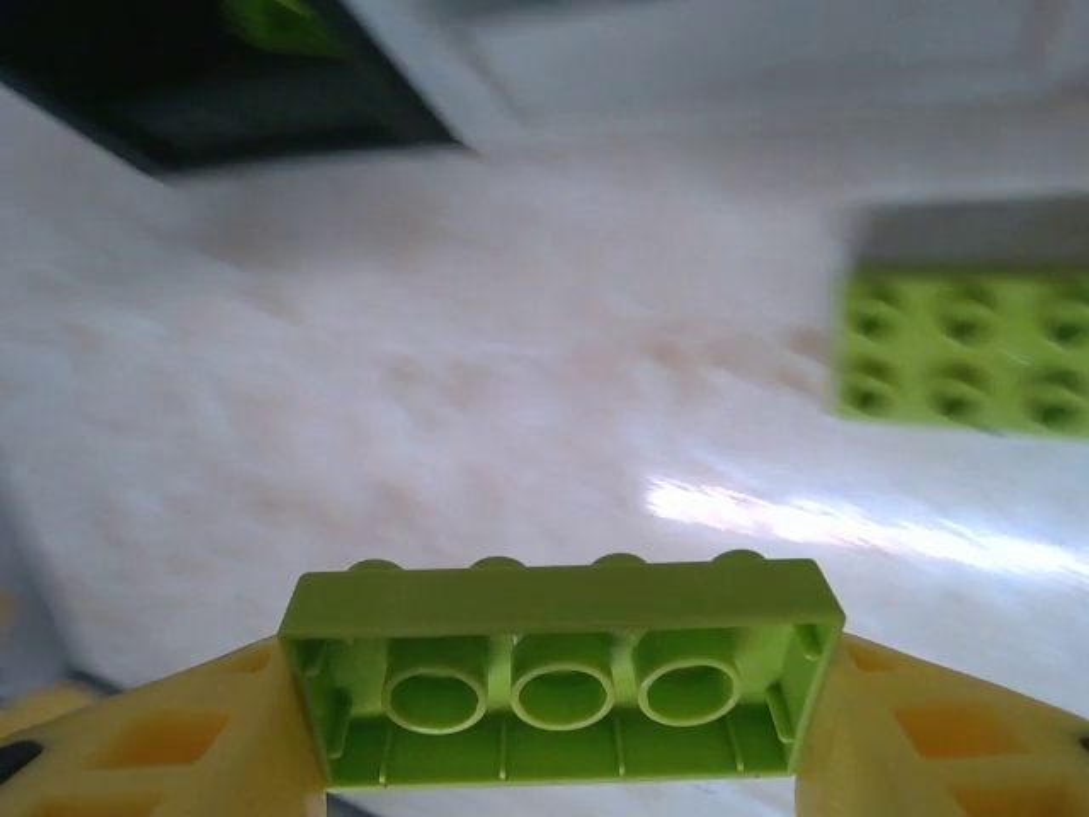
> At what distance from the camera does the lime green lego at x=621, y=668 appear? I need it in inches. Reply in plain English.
Its depth is about 3.4in.
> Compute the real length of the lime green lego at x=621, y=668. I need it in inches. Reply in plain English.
Around 2.5in long.
